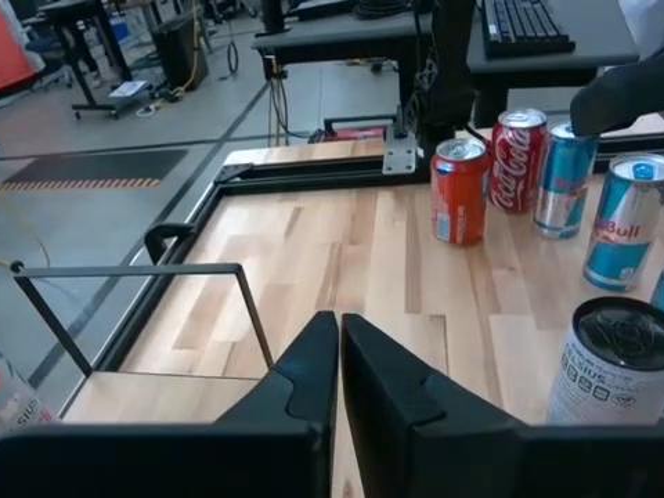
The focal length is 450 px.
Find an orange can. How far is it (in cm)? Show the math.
Pixel: (461, 161)
Opposite edges: (461, 139), (461, 244)
Size in pixels = 244 − 139 = 105 px
Real size ≈ 12.7 cm
Depth = focal length × real size / size in pixels = 450 × 12.7 / 105 = 54.4 cm
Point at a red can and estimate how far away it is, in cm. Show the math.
Pixel: (519, 143)
Opposite edges: (507, 212), (524, 110)
Size in pixels = √((524 − 507)² + (212 − 110)²) = 103 px
Real size ≈ 13.0 cm
Depth = focal length × real size / size in pixels = 450 × 13.0 / 103 = 56.8 cm
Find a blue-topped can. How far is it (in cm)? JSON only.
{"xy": [565, 173], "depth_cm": 49.4}
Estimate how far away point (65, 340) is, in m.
0.422
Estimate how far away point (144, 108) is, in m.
4.321
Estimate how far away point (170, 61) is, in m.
4.460
